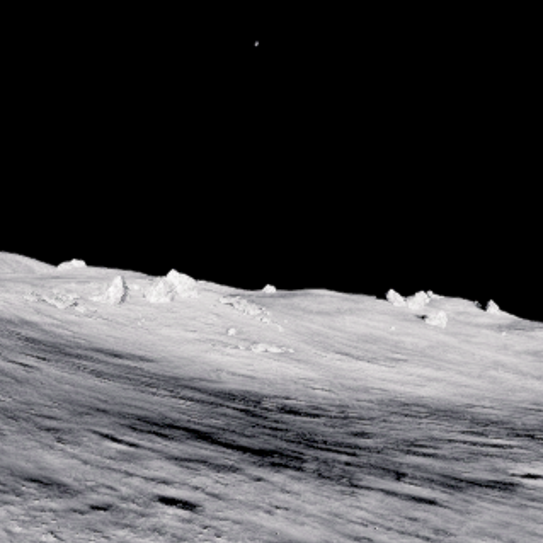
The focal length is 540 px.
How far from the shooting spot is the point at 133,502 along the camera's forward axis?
892 centimetres

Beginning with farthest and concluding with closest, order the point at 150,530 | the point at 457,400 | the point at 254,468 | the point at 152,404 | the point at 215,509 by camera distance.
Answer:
1. the point at 457,400
2. the point at 152,404
3. the point at 254,468
4. the point at 215,509
5. the point at 150,530

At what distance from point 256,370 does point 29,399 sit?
22.3 m

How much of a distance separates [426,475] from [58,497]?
36.5 ft

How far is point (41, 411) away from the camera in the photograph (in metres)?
13.2

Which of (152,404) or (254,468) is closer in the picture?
(254,468)

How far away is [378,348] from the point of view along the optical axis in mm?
56514

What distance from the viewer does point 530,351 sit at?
2992 inches

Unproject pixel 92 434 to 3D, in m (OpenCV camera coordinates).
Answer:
(-4.14, 3.83, 12.21)

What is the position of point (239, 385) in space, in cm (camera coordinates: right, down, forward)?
(-179, 624, 2884)

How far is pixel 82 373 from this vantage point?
2068 cm

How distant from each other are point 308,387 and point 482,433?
10216 mm

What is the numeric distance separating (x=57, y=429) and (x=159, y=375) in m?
14.7

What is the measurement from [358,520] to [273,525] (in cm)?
213

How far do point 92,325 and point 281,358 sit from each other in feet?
45.6

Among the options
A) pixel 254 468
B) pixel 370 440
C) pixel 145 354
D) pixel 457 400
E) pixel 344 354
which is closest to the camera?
pixel 254 468

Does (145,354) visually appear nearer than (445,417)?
No

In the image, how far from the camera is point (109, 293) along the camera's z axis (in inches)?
1762

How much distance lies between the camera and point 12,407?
42.3 ft

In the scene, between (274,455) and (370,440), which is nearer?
(274,455)

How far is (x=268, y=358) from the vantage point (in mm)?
39545

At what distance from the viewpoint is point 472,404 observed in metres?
37.0

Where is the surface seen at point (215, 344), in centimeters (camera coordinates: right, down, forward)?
(-426, 564, 4010)
